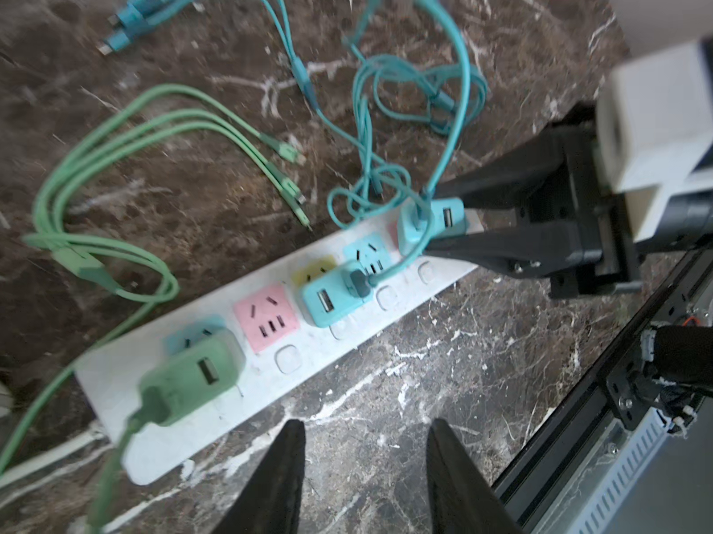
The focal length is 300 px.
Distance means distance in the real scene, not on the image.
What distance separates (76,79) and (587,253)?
0.337 m

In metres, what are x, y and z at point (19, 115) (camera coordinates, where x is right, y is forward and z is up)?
(-0.217, 0.200, 0.092)

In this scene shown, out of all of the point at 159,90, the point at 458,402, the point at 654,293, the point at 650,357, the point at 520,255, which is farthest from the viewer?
the point at 654,293

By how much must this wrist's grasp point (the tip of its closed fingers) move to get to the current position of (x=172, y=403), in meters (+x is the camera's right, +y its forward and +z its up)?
(-0.089, 0.047, -0.010)

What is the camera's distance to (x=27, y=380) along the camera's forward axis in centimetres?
18.6

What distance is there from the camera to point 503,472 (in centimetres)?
28.5

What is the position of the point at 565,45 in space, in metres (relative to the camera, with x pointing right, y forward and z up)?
(0.271, 0.378, 0.269)

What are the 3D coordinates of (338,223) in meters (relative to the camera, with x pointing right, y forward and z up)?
(-0.015, 0.254, 0.035)

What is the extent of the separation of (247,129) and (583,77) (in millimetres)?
430

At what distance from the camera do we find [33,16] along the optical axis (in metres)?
0.207

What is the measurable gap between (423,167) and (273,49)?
0.533 feet

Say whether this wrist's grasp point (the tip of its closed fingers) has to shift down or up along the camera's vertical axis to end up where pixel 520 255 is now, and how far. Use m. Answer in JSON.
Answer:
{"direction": "up", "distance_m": 0.056}

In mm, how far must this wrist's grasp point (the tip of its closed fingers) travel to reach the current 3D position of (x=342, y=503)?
186

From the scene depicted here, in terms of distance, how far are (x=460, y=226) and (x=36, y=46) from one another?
0.302 metres

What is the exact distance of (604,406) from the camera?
32.7 centimetres

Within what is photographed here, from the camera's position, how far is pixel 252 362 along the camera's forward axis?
19.7 cm

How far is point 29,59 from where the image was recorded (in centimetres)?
20.4

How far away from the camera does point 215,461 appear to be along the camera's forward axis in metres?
0.211

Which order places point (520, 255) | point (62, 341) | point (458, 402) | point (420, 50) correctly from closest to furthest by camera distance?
point (520, 255) → point (62, 341) → point (458, 402) → point (420, 50)

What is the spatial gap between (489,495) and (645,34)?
2.278 ft

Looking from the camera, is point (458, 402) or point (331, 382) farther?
point (458, 402)

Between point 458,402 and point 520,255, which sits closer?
point 520,255

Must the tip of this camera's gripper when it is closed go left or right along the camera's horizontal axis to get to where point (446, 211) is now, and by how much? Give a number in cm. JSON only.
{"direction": "right", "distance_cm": 5.1}

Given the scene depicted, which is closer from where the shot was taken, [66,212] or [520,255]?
[520,255]

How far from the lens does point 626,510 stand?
0.318 metres

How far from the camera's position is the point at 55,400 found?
0.619ft

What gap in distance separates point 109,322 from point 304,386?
0.451ft
